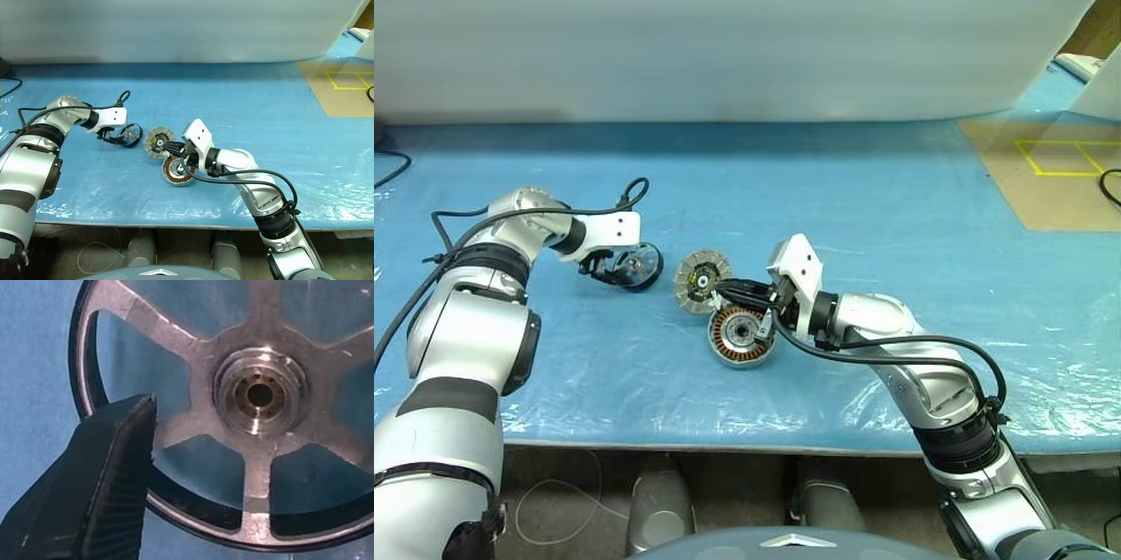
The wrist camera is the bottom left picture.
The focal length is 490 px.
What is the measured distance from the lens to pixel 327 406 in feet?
0.326

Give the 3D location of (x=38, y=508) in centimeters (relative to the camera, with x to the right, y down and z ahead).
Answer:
(-2.0, 1.2, 7.0)

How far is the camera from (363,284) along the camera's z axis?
113mm

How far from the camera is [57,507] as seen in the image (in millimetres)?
69

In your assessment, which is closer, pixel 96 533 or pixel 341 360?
pixel 96 533

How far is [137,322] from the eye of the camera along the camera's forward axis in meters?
0.102

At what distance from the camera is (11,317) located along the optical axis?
14.9 cm

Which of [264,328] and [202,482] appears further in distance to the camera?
[202,482]

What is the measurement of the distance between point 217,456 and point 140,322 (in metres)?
0.044

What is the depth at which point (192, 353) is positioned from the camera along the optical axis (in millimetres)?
103

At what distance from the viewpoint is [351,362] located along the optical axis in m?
0.096

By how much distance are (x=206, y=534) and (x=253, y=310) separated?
0.177 ft

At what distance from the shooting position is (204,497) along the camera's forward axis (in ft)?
0.439

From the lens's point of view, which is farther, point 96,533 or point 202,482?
point 202,482

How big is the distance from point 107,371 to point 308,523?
2.71 inches

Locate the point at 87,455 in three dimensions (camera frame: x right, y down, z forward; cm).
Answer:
(-1.5, 0.5, 7.7)

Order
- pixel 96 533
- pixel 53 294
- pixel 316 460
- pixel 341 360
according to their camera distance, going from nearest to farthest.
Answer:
1. pixel 96 533
2. pixel 341 360
3. pixel 316 460
4. pixel 53 294

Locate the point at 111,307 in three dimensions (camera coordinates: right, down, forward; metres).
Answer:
(-0.016, -0.024, 0.102)

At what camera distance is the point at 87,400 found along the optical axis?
0.117 meters

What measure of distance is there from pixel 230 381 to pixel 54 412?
0.070m

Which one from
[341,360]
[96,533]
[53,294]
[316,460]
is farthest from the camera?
[53,294]

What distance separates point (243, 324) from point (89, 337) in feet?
0.120
